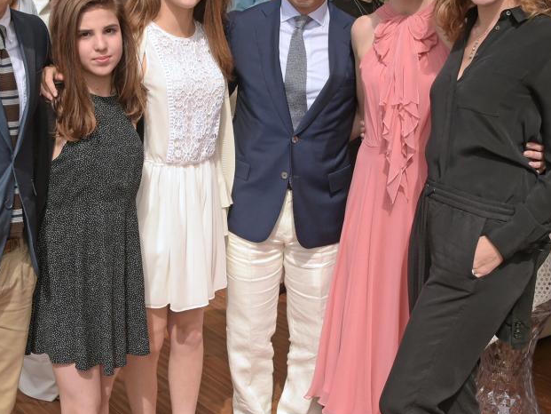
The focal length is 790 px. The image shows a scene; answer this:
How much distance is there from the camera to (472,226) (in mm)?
2058

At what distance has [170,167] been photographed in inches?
98.4

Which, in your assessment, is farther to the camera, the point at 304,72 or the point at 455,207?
the point at 304,72

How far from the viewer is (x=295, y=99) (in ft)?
8.46

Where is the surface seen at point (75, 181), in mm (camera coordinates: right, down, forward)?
(-574, -73, 2233)

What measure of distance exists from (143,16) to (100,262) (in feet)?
2.60

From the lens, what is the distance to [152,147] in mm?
2474

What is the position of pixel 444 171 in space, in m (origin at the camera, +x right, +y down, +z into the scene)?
(0.45, -0.10, 2.15)

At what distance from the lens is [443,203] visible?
2.14 m

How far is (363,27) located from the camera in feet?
8.44

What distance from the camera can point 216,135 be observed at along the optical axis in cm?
260

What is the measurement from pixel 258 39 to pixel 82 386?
1.23 m

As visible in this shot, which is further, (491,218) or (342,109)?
(342,109)

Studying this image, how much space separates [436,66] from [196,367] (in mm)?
1308

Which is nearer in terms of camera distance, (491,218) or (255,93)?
(491,218)

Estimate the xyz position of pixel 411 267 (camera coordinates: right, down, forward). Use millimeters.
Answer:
(393, 176, 2310)

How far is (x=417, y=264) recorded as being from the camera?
229 centimetres

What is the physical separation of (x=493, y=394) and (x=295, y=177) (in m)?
1.34

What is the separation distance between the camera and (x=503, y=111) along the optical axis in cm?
199

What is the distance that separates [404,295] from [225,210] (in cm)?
67

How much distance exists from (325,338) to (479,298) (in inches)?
29.1
